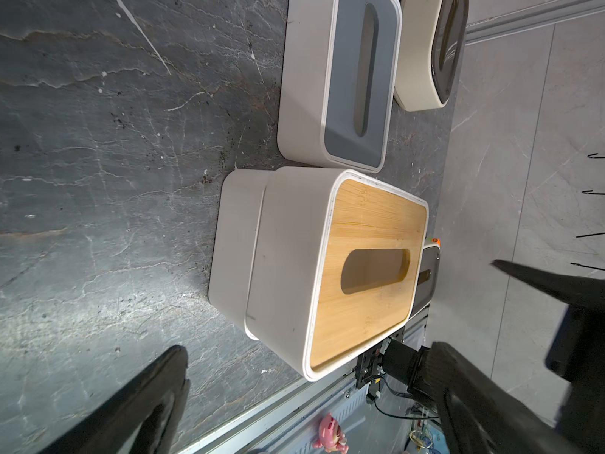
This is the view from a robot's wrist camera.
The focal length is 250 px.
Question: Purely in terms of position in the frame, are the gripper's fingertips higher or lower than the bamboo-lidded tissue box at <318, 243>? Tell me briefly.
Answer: The gripper's fingertips are lower in the frame.

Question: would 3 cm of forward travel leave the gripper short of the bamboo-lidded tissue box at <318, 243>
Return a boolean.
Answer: true

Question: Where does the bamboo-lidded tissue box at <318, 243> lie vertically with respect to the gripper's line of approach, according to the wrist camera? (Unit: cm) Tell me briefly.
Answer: Target offset 1.2 cm up.

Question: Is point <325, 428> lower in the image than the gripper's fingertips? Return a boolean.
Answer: True.

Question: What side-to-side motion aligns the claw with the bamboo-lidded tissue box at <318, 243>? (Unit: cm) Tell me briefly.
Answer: Roughly 0.6 cm right.

